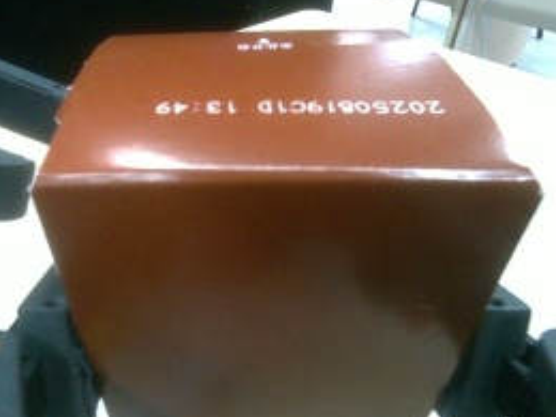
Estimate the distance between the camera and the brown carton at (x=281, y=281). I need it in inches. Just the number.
2.4
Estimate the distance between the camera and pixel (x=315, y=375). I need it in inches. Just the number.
3.0
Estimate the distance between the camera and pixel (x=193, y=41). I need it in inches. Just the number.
3.1
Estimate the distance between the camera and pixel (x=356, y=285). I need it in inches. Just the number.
2.5
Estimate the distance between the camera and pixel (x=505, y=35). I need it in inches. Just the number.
73.3
